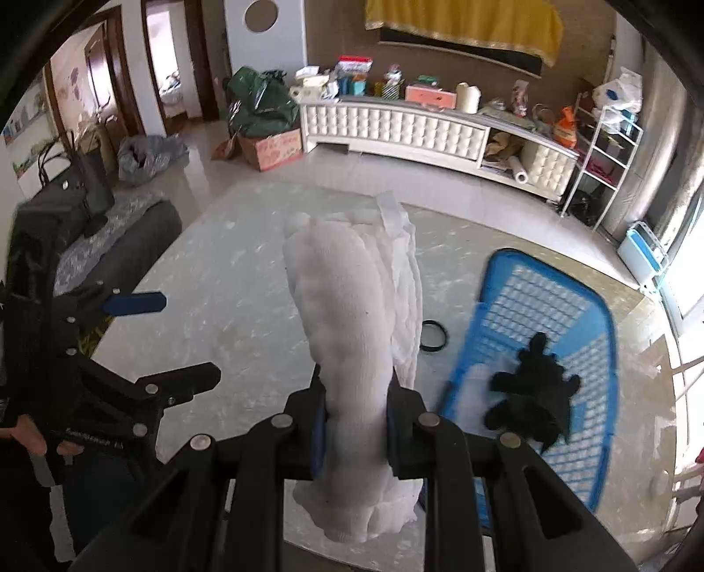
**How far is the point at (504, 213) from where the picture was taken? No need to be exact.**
about 118 centimeters

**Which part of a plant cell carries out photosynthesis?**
The chloroplast

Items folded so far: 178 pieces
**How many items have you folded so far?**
I have folded 178 pieces so far.

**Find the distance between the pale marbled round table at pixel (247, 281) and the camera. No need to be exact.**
about 36 centimeters

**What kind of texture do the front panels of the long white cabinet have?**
A tufted, quilted-looking pattern

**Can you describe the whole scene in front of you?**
My gripper is holding a bundle of white cloth above a pale marbled table, with a blue plastic basket holding a dark soft item to the right and another black gripper at the left. Behind the table is a living room with a long white cabinet covered in assorted items, a metal shelf rack, and a yellow cloth hanging on the far wall. A green bag on a cardboard box and open doorways are at the back left.

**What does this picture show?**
It shows a black gripper holding a white cloth over a pale table in a cluttered living room, with a blue basket nearby.

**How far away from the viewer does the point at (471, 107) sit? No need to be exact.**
about 102 centimeters

